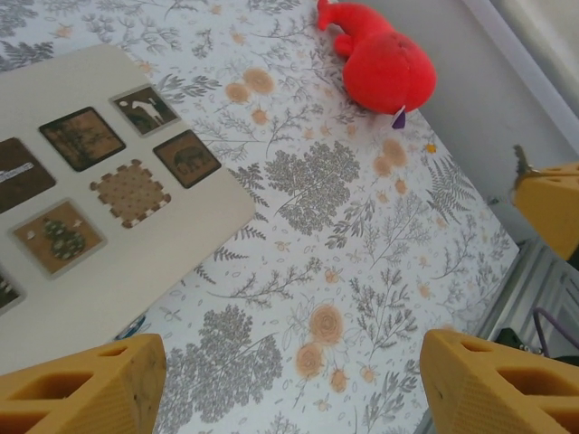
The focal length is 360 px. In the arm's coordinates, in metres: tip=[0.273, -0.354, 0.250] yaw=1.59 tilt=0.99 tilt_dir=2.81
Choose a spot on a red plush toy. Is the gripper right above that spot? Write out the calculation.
Red plush toy: at (389, 72)
Where the gripper would land: (159, 378)
Error right in the picture ≈ 0.221 m
Error up in the picture ≈ 0.357 m
Picture right, in the arm's axes = (cos(yaw), sin(yaw)) = (cos(1.59), sin(1.59)) = (-0.019, 1.000)
Picture up, in the arm's axes = (-sin(yaw), cos(yaw)) = (-1.000, -0.019)
Move = error right × picture right + error up × picture up = 0.221 × (-0.019, 1.000) + 0.357 × (-1.000, -0.019) = (-0.361, 0.214) m
New position = tip + move = (0.273, -0.354) + (-0.361, 0.214) = (-0.088, -0.140) m
Length of the move = √((-0.361)² + 0.214²) = 0.420 m
Lined up (within 0.02 m)? 0.420 ≥ 0.02, so no
